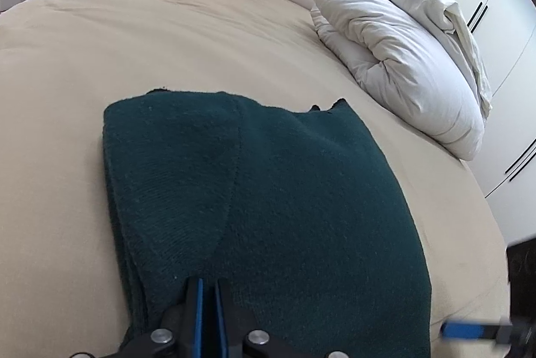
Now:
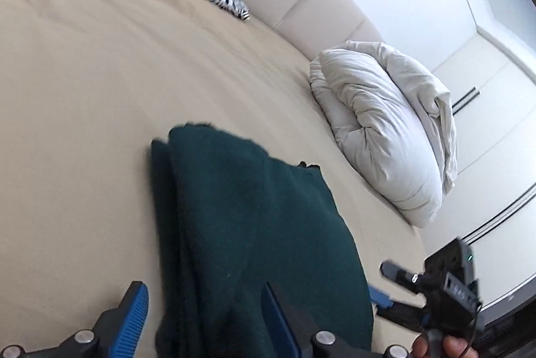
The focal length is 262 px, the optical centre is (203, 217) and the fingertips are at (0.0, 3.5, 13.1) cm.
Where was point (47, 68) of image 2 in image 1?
[0, 93]
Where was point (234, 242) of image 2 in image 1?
[190, 231]
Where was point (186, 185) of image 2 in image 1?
[115, 174]
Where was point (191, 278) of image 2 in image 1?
[136, 286]
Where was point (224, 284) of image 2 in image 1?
[171, 289]
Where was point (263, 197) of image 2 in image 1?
[244, 156]
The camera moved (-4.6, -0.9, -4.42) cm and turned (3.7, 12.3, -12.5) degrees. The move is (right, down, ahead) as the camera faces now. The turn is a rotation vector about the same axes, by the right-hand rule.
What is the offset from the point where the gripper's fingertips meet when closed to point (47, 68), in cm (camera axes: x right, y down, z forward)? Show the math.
Same point in image 1: (0, 93)
Lens distortion: too large to triangulate
Estimated depth ≈ 17.2 cm
Right of the camera ≈ -13.7 cm
Down from the camera ≈ -13.1 cm
Offset = (right, down, depth) - fingertips = (-13.7, -13.1, 17.2) - (0.0, 3.5, 13.1) = (-13.7, -16.6, 4.1) cm
Is that point where the fingertips would close? no
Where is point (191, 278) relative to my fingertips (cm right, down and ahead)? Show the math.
Same point in image 1: (136, 286)
Lens distortion: small
With the camera's turn undone = (136, 286) rotated by (-3.7, -12.3, 12.5) degrees = (53, 287)
Parallax in x = 53 - 191 = -138 px
Pixels from centre = 53 - 203 = -150 px
Depth = (focal length · move right - pixels from centre · move ahead) / parallax = (262 · (-4.6) - (-150) · (-4.42)) / (-138) = (-1205.2 - 663) / (-138) = -1868.2 / (-138) = 13.5 cm
Right of the camera = (x - centre x) · depth / focal length = (191 - 203) · 13.5 / 262 = -0.6 cm
Down from the camera = (y - centre y) · depth / focal length = (278 - 217) · 13.5 / 262 = 3.1 cm
Offset = (right, down, depth) - fingertips = (-0.6, 3.1, 13.5) - (0.0, 3.5, 13.1) = (-0.6, -0.4, 0.4) cm
Is that point where the fingertips would close? maybe
